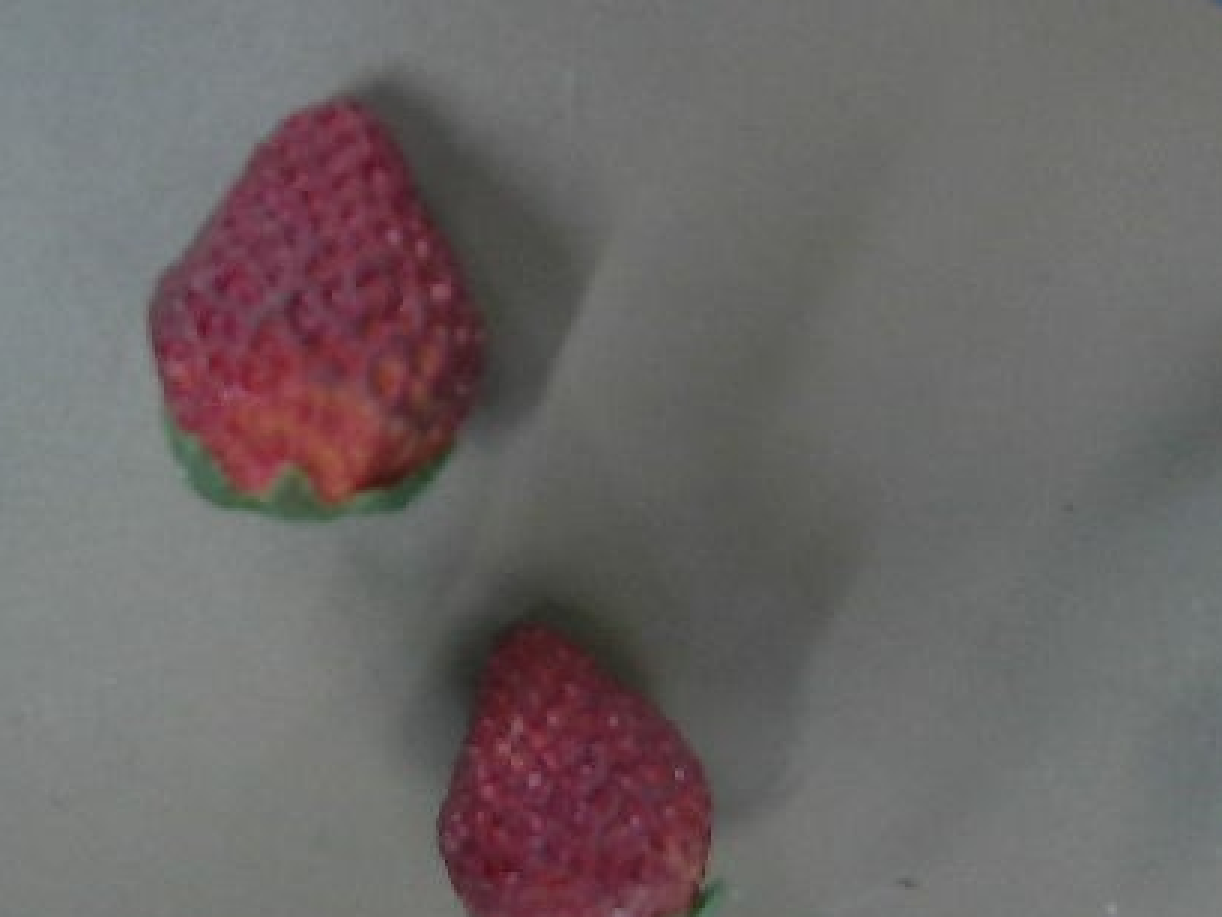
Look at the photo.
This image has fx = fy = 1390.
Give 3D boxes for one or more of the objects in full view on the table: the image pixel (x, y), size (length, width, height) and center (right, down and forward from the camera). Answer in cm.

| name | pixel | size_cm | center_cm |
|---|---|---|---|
| red strawberry | [318, 344] | [3.3, 2.8, 2.9] | [-2.6, -1.5, 13.1] |

